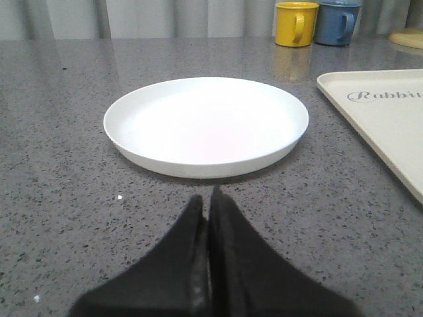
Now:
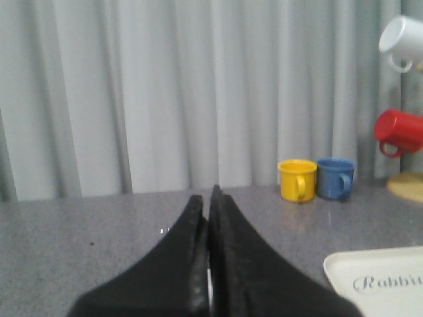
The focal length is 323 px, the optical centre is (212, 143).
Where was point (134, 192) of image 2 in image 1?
[113, 36]
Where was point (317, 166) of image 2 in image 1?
[319, 4]
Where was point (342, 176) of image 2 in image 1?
[345, 14]
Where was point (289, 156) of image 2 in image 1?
[288, 1]
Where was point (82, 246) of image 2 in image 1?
[54, 70]
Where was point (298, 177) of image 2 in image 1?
[297, 14]
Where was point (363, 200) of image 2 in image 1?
[363, 47]
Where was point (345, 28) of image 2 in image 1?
out of view
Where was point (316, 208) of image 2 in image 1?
[312, 51]
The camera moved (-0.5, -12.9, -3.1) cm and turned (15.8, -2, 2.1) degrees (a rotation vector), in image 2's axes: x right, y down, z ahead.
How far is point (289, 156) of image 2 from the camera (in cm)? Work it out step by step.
Match in image 1: (288, 1)
Lens distortion: small
Without the rotation = (288, 1) rotated by (-15.8, 2, -2.1) degrees = (290, 95)
Disparity in y = 95 − 156 = -61 px
Pixels from centre = 95 − 143 = -48 px
Depth = (focal length × move down − pixels from centre × move ahead) ÷ disparity = (323 × (-12.9) − (-48) × (-3.1)) ÷ (-61) = (-4166.7 − 148.8) ÷ (-61) = -4315.5 ÷ (-61) = 70.7 cm
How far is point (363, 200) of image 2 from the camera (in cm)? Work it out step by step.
Match in image 1: (363, 47)
Lens distortion: small
Without the rotation = (363, 47) rotated by (-15.8, 2, -2.1) degrees = (368, 133)
Disparity in y = 133 − 200 = -67 px
Pixels from centre = 133 − 143 = -10 px
Depth = (focal length × move down − pixels from centre × move ahead) ÷ disparity = (323 × (-12.9) − (-10) × (-3.1)) ÷ (-67) = (-4166.7 − 31) ÷ (-67) = -4197.7 ÷ (-67) = 62.7 cm
